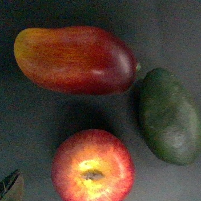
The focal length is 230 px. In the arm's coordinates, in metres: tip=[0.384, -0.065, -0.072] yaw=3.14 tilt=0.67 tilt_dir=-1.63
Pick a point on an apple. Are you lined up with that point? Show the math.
Apple: at (93, 171)
Where the gripper would land if lowered straight down: (102, 171)
Offset right in the image ≈ -0.007 m
Offset up in the image ≈ -0.001 m
Image right, in the arm's axes = (cos(yaw), sin(yaw)) = (cos(3.14), sin(3.14)) = (-1.000, 0.002)
Image up, in the arm's axes = (-sin(yaw), cos(yaw)) = (-0.002, -1.000)
Move = offset right × image right + offset up × image up = -0.007 × (-1.000, 0.002) + (-0.001) × (-0.002, -1.000) = (0.007, 0.001) m
Target = tip + move = (0.384, -0.065) + (0.007, 0.001) = (0.391, -0.064) m
Length of the move = √(0.007² + 0.001²) = 0.007 m
Lined up (within 0.02 m)? 0.007 < 0.02, so yes
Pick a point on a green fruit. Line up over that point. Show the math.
Green fruit: at (170, 116)
Where the gripper would land if lowered straight down: (102, 171)
Offset right in the image ≈ 0.060 m
Offset up in the image ≈ 0.048 m
Image right, in the arm's axes = (cos(yaw), sin(yaw)) = (cos(3.14), sin(3.14)) = (-1.000, 0.002)
Image up, in the arm's axes = (-sin(yaw), cos(yaw)) = (-0.002, -1.000)
Move = offset right × image right + offset up × image up = 0.060 × (-1.000, 0.002) + 0.048 × (-0.002, -1.000) = (-0.060, -0.048) m
Target = tip + move = (0.384, -0.065) + (-0.060, -0.048) = (0.324, -0.113) m
Length of the move = √((-0.060)² + (-0.048)²) = 0.077 m
Lined up already (within 0.02 m)? 0.077 ≥ 0.02, so no
